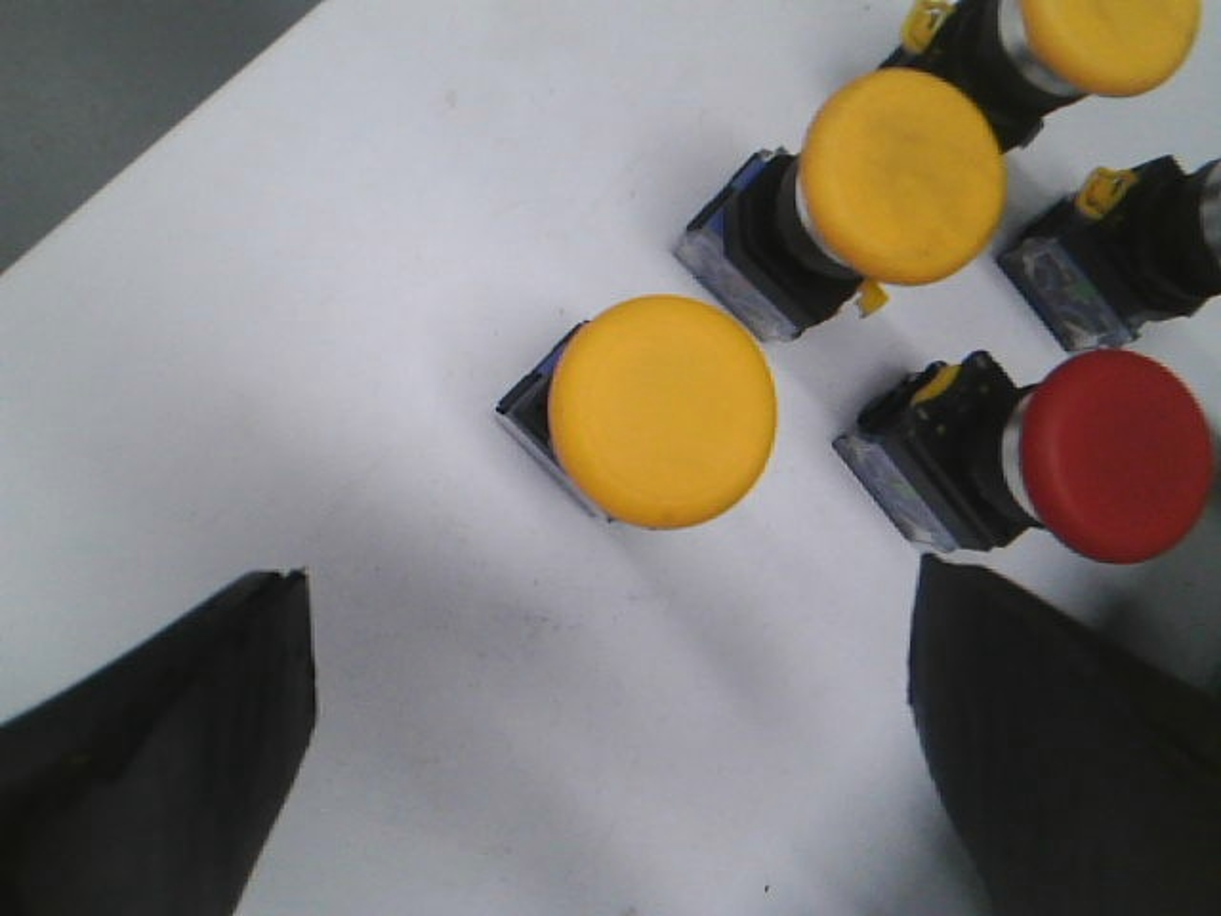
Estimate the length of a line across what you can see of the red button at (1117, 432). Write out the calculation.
True size ≈ 3.7 cm
Edge pixels: (1117, 352), (1117, 562)
Size in pixels = 562 - 352 = 210 px
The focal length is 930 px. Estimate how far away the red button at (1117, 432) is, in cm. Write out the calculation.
Depth = focal length · true size / size in pixels = 930 · 3.7 / 210 = 16.4 cm
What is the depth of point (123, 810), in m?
0.07
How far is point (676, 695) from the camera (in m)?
0.22
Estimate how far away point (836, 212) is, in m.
0.16
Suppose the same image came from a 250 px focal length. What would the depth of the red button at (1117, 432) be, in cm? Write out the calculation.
Depth = focal length · true size / size in pixels = 250 · 3.7 / 210 = 4.4 cm
